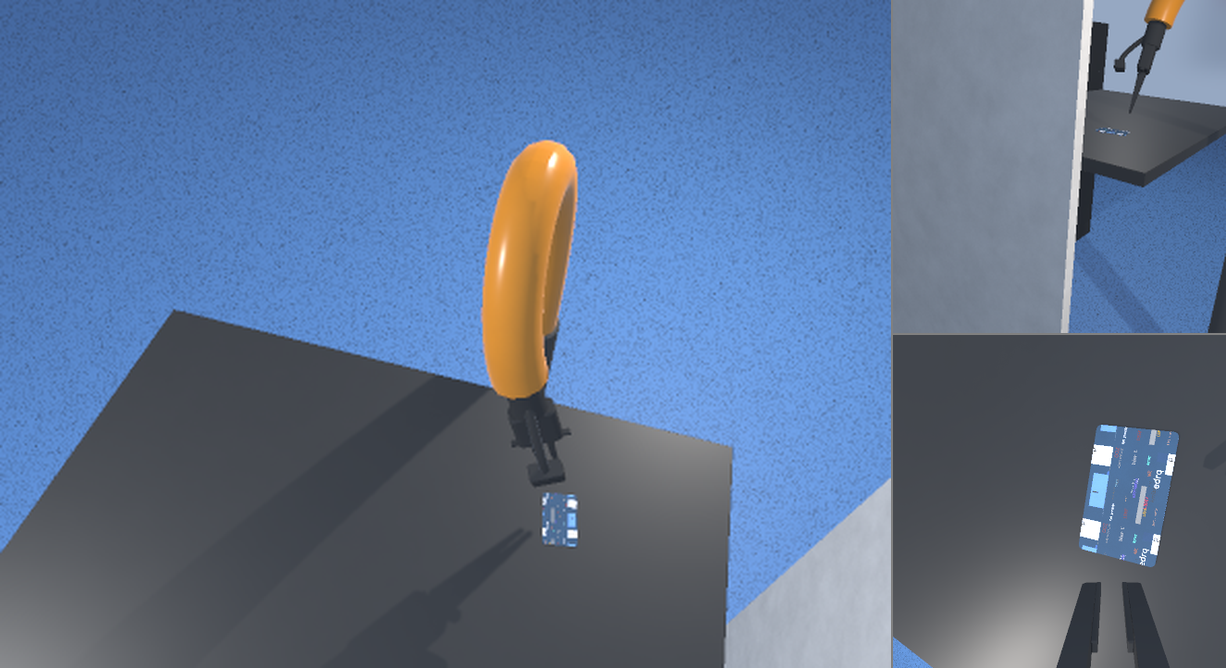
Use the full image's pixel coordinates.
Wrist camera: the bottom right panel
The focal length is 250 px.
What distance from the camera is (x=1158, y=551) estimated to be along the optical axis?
0.15 metres

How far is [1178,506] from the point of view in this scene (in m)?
0.14

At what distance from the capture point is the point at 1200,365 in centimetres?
13.4

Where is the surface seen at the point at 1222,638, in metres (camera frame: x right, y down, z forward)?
(0.098, 0.082, 0.134)

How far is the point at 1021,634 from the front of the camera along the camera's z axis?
0.673ft

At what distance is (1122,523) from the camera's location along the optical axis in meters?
0.16

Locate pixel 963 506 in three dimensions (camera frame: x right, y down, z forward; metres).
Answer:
(-0.076, 0.004, 0.227)

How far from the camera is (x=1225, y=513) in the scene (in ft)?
0.43

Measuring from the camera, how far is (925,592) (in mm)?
254

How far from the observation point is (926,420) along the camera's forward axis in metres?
0.24

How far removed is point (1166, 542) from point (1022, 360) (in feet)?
0.54

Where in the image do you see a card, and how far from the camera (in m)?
[1128, 492], 0.157 m
